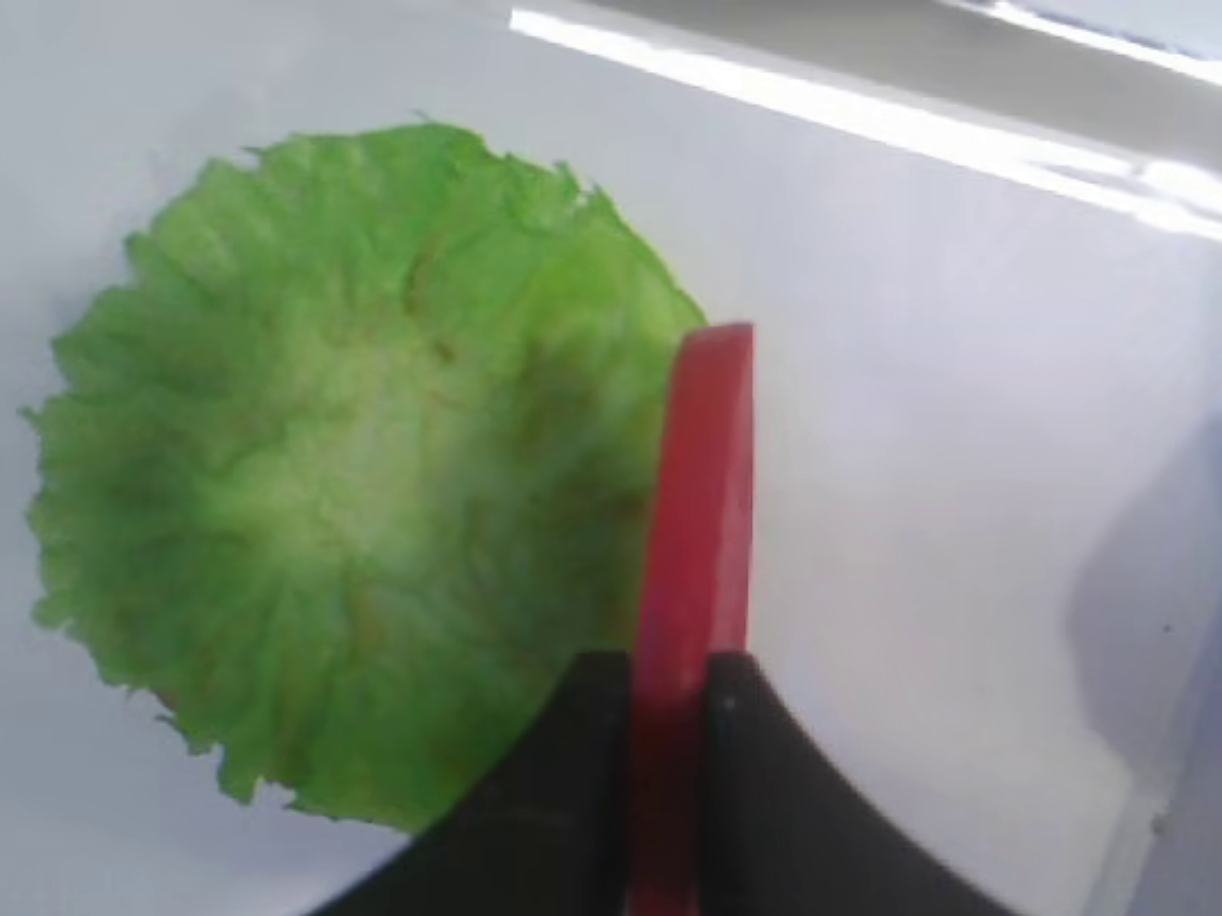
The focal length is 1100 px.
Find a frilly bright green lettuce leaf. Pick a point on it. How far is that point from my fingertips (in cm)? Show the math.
Where the fingertips would meet: pixel (666, 815), depth ~ 11.9 cm
Frilly bright green lettuce leaf: pixel (336, 515), depth ~ 19.2 cm
Ahead = object depth - fingertip depth = 19.2 - 11.9 = 7.3 cm
Right of the fingertips ~ -5.7 cm
Down from the fingertips ~ -3.2 cm
Total distance = sqrt(ahead**2 + right**2 + down**2) = sqrt(7.3**2 + (-5.7)**2 + (-3.2)**2) = 9.8 cm
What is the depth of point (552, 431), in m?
0.190
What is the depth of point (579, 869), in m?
0.075
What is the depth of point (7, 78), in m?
0.198
